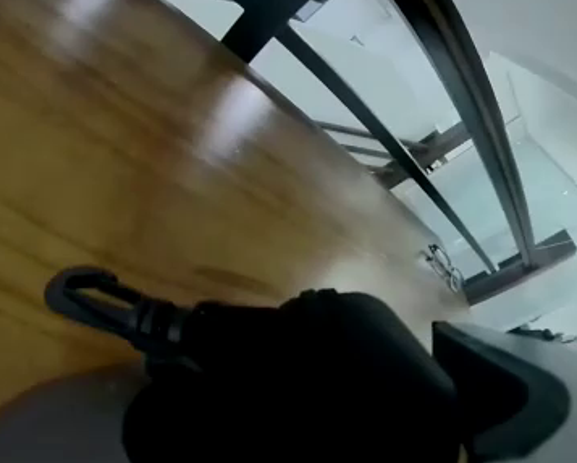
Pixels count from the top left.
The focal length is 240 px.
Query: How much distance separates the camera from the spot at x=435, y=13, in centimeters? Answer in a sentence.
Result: From where the picture was taken, the spot at x=435, y=13 is about 23.8cm away.
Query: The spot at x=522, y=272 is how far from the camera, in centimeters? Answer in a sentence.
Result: Measured from the camera, the spot at x=522, y=272 is 97.4cm away.
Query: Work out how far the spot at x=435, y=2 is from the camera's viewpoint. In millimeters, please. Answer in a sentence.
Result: In camera coordinates, the spot at x=435, y=2 has a depth of 223mm.
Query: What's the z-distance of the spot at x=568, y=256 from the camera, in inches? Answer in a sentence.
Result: The spot at x=568, y=256 has a depth from the camera of 33.5in.
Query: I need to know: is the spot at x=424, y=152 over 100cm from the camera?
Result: yes
